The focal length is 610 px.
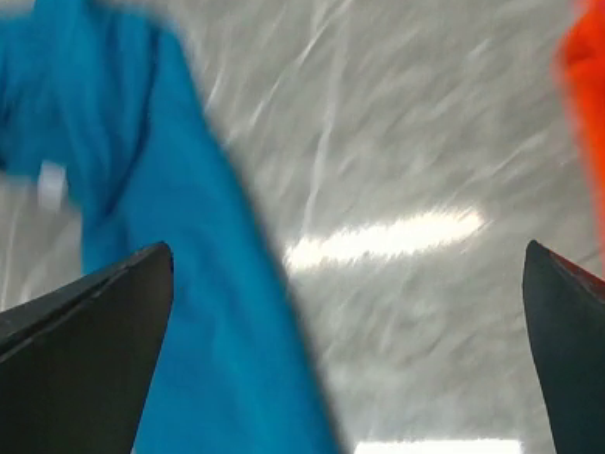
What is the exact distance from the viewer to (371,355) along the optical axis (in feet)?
1.23

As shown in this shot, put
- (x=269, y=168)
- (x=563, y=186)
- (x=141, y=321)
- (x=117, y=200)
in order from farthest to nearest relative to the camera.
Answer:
1. (x=117, y=200)
2. (x=269, y=168)
3. (x=563, y=186)
4. (x=141, y=321)

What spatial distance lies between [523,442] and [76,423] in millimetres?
279

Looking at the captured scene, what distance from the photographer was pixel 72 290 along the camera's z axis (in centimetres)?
11.6

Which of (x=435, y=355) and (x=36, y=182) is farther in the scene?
(x=36, y=182)

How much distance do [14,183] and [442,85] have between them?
15.50 inches

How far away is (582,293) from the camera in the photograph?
105 millimetres

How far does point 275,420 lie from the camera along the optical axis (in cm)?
39.3

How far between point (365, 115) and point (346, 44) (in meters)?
0.05

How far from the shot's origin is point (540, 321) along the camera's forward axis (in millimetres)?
130

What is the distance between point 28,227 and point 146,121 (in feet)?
0.52

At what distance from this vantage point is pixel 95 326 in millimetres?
114

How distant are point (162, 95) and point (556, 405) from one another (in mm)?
402

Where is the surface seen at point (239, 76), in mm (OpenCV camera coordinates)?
(-45, -108, 439)

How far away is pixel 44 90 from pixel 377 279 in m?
0.32

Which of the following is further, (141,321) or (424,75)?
(424,75)

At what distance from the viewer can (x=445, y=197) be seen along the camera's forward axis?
354mm

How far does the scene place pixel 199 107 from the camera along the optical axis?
45.4cm

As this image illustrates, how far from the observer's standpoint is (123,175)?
475 mm

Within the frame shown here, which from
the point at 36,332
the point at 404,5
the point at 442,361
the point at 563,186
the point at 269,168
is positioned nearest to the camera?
the point at 36,332

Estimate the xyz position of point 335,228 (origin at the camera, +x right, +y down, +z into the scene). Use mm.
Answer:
(22, 1, 391)

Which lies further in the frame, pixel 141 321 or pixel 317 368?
pixel 317 368

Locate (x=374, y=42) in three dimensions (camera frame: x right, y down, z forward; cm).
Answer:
(4.7, -11.9, 38.5)
